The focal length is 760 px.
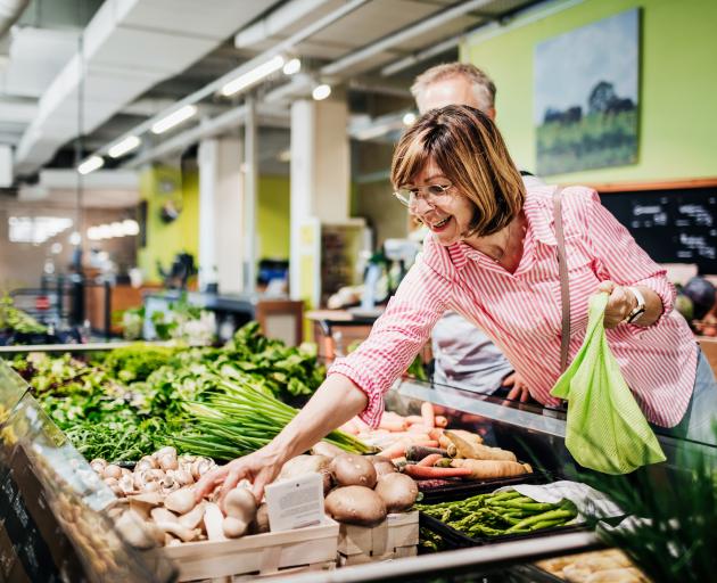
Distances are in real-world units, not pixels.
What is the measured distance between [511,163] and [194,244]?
53.6 feet

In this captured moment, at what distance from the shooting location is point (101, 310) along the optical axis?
1368 cm

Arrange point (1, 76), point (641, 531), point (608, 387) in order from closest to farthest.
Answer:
point (641, 531) < point (608, 387) < point (1, 76)

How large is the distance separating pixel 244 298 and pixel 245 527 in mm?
8499

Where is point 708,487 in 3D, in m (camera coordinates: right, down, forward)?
(0.50, 0.28, 1.09)

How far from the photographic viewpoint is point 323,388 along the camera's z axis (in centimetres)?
175

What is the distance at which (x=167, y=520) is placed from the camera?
1.36m

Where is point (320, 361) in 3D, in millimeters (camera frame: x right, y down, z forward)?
(-178, 326, 3557)

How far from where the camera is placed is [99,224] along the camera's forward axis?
2048cm

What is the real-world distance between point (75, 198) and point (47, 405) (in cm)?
1726

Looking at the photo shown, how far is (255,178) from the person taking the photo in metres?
12.0

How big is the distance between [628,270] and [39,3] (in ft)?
28.8

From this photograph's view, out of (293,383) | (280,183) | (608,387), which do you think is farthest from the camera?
(280,183)

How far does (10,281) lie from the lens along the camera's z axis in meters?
5.89

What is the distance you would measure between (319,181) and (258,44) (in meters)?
2.22

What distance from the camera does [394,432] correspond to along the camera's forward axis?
2447 mm

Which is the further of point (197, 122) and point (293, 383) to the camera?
point (197, 122)

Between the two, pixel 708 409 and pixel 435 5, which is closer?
pixel 708 409

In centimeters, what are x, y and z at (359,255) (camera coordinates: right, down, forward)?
(1, -50, 1058)

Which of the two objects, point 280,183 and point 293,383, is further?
point 280,183

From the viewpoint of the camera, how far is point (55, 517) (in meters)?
1.45

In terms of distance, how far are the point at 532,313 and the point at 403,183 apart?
486mm

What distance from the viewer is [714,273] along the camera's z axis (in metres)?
5.45
